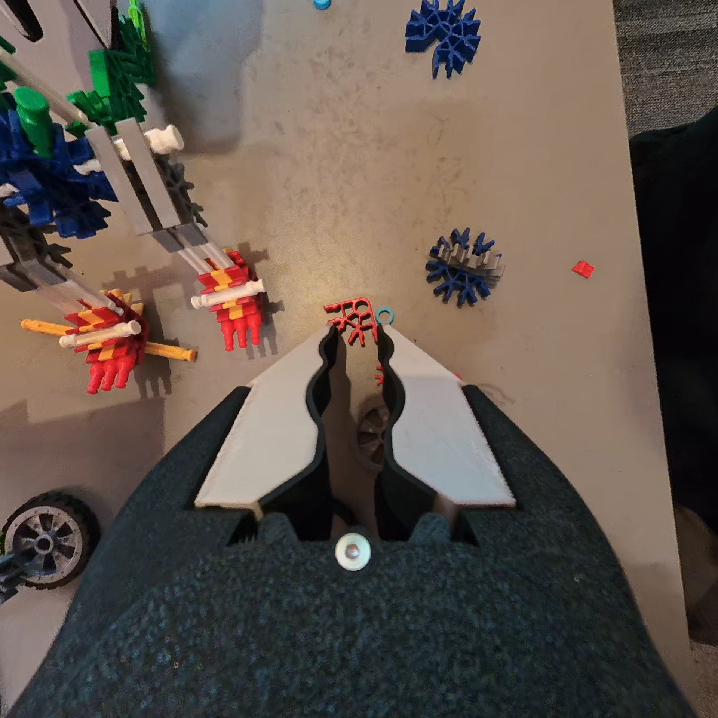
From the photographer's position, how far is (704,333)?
175mm

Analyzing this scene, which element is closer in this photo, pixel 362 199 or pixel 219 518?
pixel 219 518

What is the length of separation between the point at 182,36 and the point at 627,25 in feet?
4.597

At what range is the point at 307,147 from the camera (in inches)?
6.27

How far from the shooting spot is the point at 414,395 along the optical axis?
91 millimetres

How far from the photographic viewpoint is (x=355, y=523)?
0.510 feet

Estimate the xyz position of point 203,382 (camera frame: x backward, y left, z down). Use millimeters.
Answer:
(-158, 82, 12)

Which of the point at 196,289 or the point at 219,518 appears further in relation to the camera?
the point at 196,289

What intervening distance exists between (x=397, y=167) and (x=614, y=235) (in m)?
0.120

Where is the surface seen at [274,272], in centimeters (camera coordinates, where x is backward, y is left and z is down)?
(-15.9, 4.4, -4.6)

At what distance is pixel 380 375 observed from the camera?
159 mm

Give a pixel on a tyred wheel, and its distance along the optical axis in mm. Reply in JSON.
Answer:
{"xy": [44, 540], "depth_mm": 152}

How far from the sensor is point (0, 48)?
0.086 meters

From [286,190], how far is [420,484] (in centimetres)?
15.8

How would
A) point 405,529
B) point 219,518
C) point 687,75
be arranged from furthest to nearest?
point 687,75 → point 405,529 → point 219,518

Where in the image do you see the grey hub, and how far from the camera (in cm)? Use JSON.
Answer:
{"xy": [371, 431], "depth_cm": 15.4}

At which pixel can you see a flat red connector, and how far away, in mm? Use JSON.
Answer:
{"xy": [355, 316], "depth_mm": 159}

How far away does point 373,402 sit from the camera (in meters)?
0.156

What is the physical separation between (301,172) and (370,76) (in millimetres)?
63

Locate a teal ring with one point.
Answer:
(383,314)

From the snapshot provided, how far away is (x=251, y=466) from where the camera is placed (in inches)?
2.74
